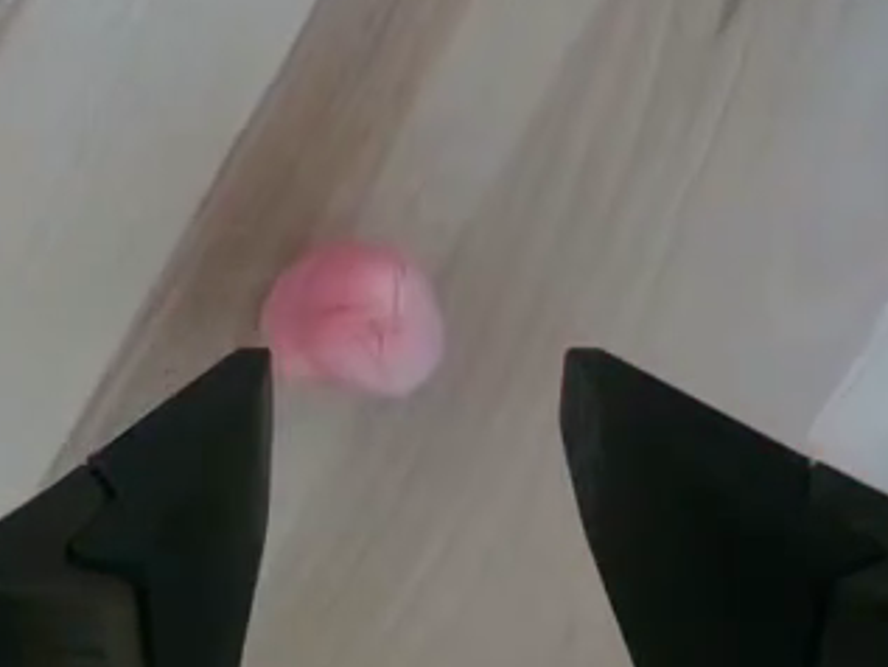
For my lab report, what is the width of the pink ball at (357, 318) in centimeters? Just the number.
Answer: 3.3
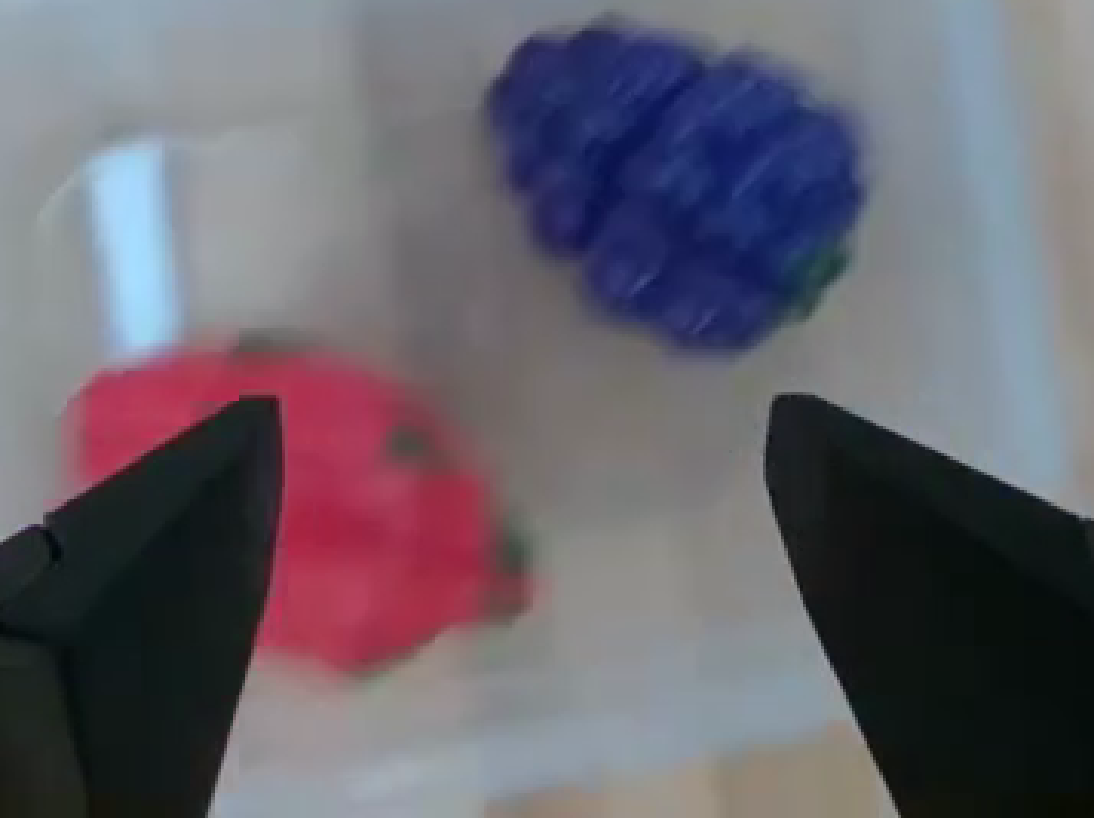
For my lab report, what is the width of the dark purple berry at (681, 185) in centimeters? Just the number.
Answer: 5.9
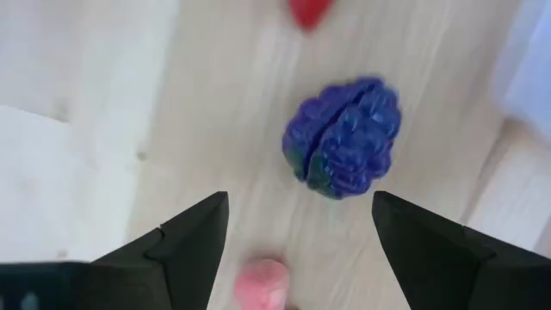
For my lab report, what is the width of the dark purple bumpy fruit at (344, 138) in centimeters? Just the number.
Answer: 5.8
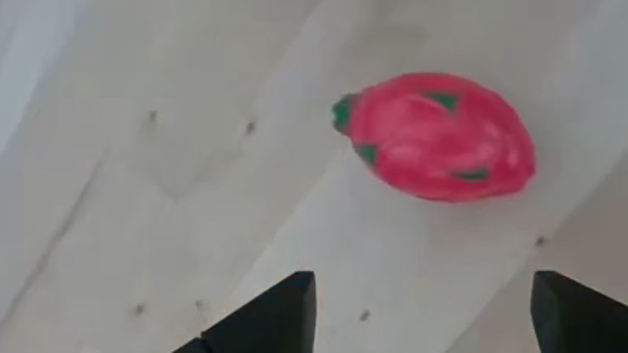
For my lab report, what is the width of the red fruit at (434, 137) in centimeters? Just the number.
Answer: 4.6
